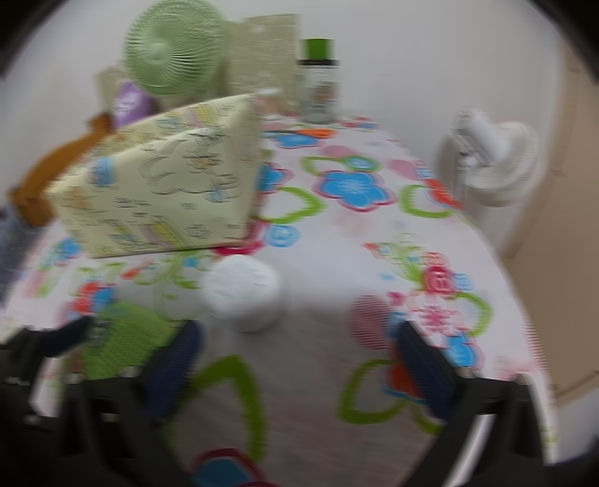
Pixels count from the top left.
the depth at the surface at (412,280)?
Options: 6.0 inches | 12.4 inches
6.0 inches
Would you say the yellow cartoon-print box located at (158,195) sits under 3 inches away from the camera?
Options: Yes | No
No
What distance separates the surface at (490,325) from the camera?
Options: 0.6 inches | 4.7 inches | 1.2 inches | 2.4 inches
4.7 inches
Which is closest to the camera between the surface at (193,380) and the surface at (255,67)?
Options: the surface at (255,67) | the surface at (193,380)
the surface at (193,380)
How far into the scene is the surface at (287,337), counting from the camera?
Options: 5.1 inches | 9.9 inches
5.1 inches
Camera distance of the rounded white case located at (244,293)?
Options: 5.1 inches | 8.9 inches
5.1 inches
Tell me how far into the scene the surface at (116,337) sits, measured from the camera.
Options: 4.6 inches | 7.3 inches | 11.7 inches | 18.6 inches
4.6 inches
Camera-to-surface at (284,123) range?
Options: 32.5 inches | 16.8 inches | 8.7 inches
16.8 inches
